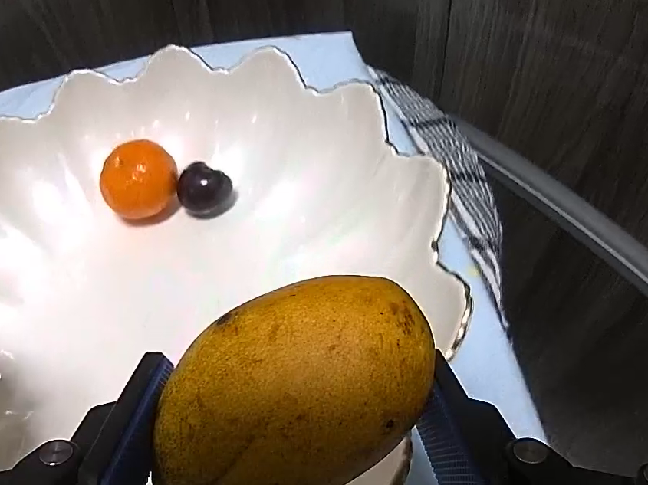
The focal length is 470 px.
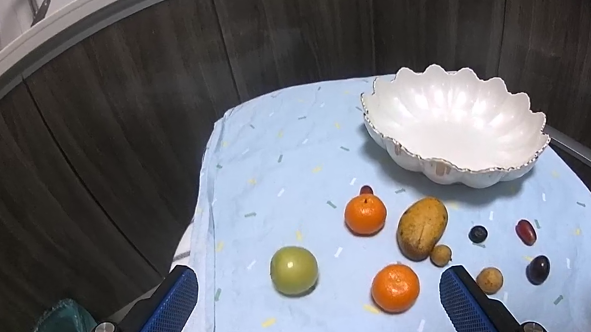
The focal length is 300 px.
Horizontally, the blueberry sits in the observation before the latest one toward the left.
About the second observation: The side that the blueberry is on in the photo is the right.
